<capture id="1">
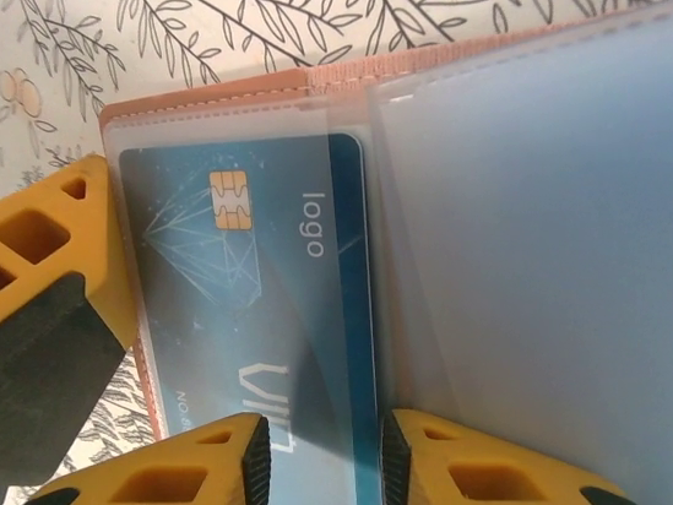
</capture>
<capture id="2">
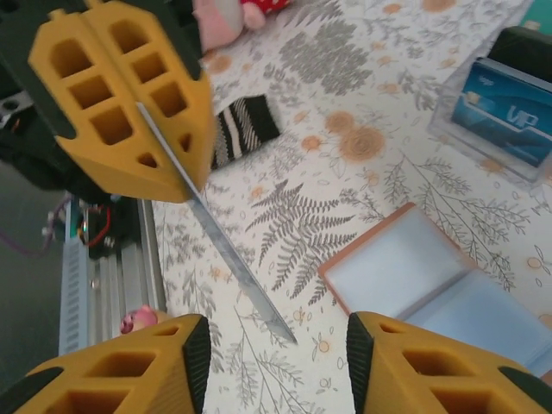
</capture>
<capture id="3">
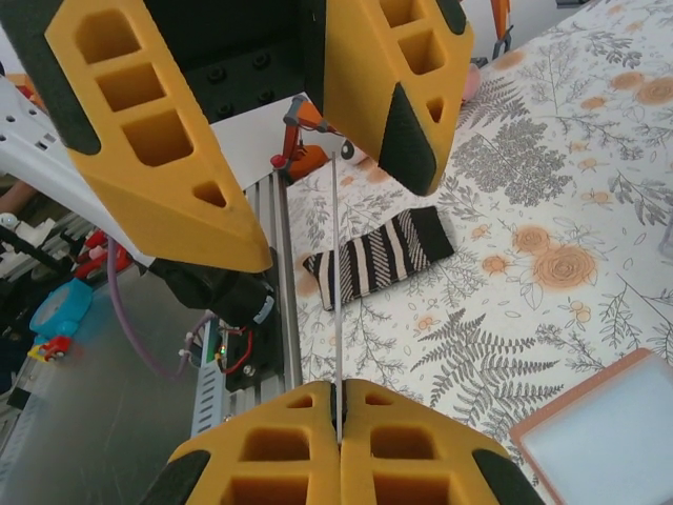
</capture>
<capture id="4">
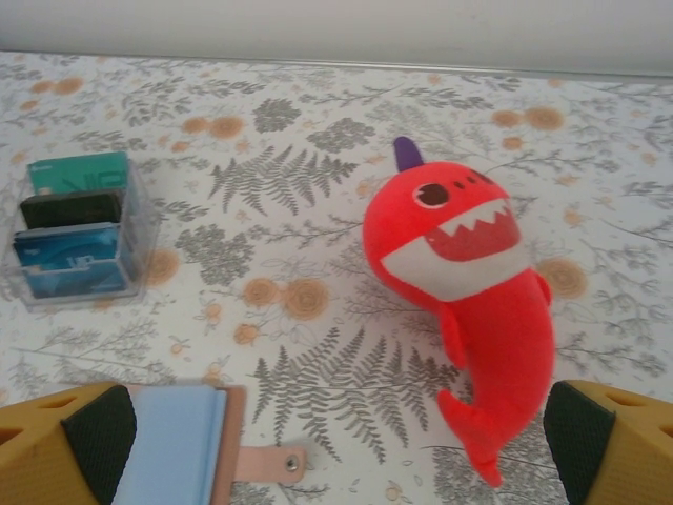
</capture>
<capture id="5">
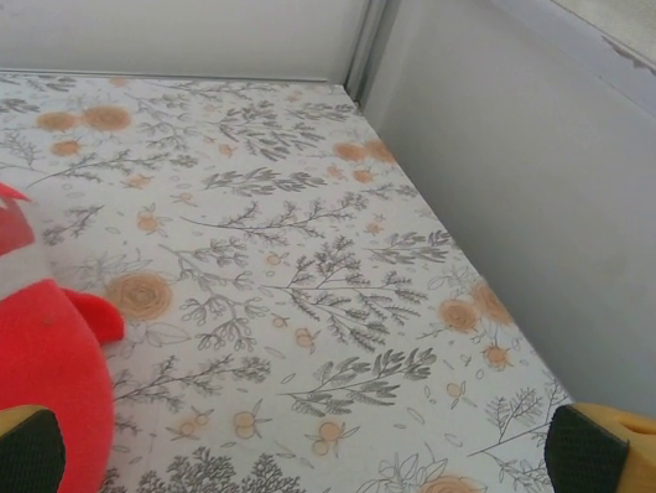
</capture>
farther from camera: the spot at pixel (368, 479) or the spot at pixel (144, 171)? the spot at pixel (144, 171)
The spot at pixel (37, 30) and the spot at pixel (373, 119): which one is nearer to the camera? The spot at pixel (37, 30) is closer.
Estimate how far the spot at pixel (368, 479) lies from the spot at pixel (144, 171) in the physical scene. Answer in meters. The distance is about 0.279 m.
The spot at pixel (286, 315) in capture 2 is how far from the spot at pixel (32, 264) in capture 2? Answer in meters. 0.380 m or so.
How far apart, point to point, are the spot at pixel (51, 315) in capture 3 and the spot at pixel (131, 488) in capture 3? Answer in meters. I get 0.445 m.
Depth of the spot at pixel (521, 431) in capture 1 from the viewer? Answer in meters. Around 0.077 m.
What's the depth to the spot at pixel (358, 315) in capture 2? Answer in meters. It's roughly 0.087 m from the lens.
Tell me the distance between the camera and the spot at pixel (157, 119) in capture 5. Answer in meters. I'd estimate 0.438 m.
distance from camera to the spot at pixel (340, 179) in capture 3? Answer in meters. 0.606 m or so.
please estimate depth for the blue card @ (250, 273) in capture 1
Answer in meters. That's 0.092 m.
